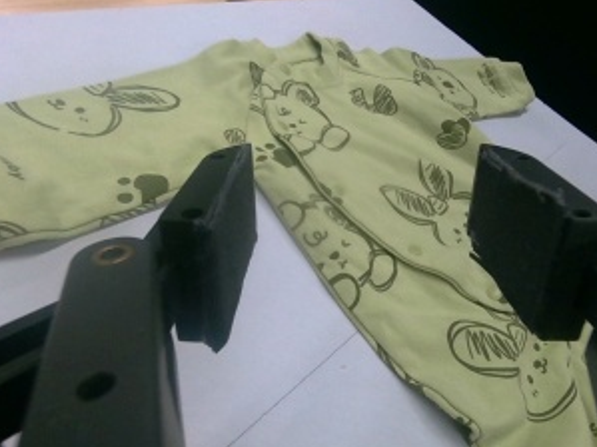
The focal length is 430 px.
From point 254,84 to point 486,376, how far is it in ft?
0.847

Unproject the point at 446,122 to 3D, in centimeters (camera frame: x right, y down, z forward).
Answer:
(12.6, -8.6, 35.8)

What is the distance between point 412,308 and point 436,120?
0.185 meters

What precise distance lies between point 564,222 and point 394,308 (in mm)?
170

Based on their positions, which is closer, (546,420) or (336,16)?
(546,420)

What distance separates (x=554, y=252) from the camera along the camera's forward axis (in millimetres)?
81

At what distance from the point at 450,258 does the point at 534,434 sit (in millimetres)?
110

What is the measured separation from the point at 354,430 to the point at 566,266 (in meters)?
0.145

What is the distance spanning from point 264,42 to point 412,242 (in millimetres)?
227

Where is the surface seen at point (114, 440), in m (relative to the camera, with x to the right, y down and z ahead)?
(-0.019, 0.023, 0.048)

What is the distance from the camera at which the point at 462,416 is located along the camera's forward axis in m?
0.203

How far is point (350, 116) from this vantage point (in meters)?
0.353

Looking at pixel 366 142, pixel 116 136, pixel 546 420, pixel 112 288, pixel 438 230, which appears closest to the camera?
pixel 112 288

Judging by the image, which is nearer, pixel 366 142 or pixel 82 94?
pixel 82 94

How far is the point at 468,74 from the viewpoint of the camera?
0.467 metres

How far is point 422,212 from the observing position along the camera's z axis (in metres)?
0.296

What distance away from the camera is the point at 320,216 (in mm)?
271

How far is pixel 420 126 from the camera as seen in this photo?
36.0 centimetres

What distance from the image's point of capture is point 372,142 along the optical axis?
0.338 metres

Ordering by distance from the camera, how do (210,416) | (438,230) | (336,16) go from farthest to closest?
(336,16), (438,230), (210,416)

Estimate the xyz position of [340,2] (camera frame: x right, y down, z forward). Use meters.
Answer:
(0.049, -0.254, 0.492)

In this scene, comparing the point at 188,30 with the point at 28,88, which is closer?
the point at 28,88

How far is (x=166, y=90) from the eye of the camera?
30.0 cm
